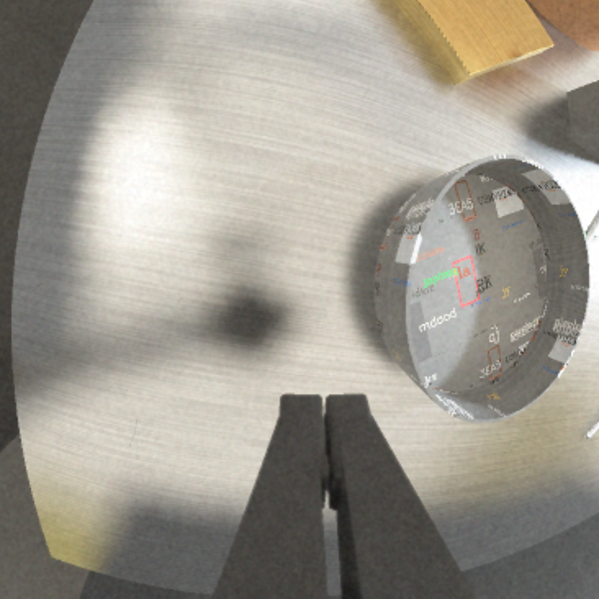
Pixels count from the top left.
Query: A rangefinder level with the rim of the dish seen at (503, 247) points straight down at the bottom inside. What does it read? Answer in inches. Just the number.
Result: 1.2
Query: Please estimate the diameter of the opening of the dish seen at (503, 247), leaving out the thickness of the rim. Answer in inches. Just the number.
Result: 4.6
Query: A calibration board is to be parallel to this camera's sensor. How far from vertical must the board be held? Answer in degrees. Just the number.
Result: 77
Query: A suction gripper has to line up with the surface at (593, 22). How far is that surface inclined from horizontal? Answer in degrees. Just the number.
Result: 89
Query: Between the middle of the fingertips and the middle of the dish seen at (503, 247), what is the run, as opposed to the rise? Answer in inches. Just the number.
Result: 4.0
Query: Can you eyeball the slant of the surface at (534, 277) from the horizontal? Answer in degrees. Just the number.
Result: 0
